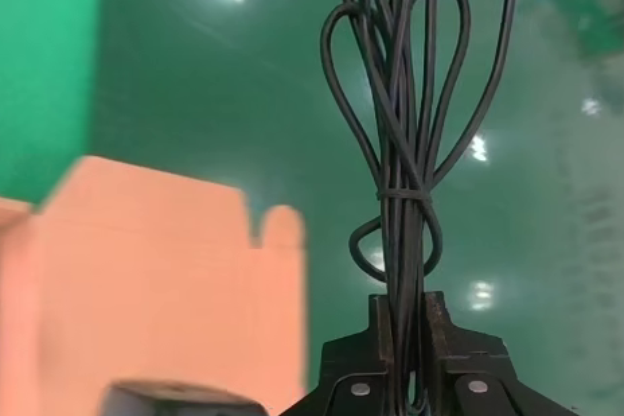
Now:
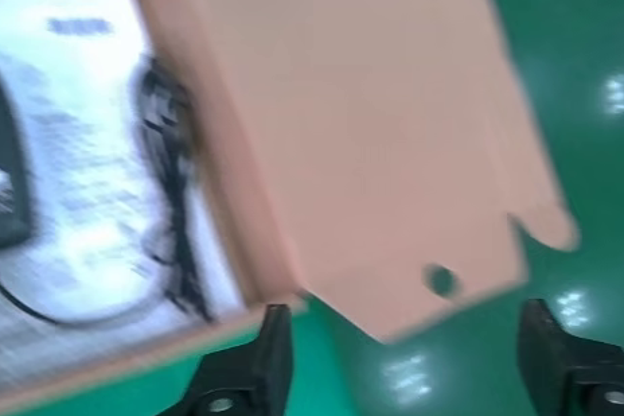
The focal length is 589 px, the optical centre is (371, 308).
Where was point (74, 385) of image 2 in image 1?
out of view
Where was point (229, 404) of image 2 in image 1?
on the gripper
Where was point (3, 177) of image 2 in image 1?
out of view
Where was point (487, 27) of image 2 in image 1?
[295, 358]
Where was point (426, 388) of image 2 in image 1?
out of view
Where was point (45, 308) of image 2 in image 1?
out of view
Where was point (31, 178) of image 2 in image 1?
out of view
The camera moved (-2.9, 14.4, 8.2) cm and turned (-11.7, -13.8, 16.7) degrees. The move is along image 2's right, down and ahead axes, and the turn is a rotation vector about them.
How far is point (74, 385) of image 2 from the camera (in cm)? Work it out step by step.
In image 1: out of view, so can't triangulate
Depth by eye ~ 30.0 cm
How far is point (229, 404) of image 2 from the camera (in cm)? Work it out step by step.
In image 1: it moves with the camera, so can't triangulate
Depth by eye ~ 11.2 cm
